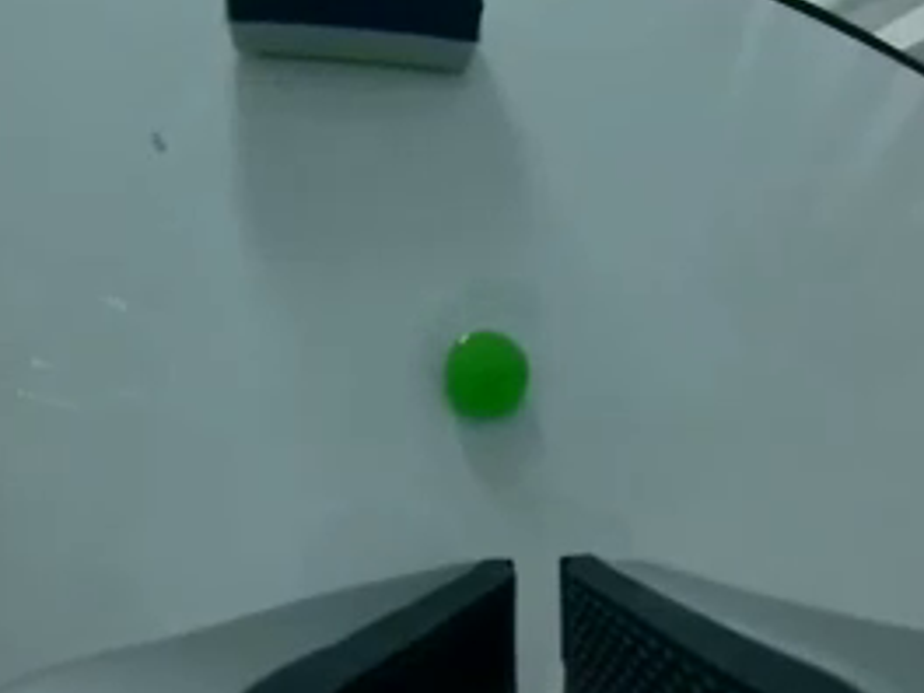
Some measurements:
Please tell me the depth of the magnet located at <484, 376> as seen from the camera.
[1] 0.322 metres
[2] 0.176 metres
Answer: [2]
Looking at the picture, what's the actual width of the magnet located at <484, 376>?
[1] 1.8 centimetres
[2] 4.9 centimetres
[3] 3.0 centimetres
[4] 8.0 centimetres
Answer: [3]
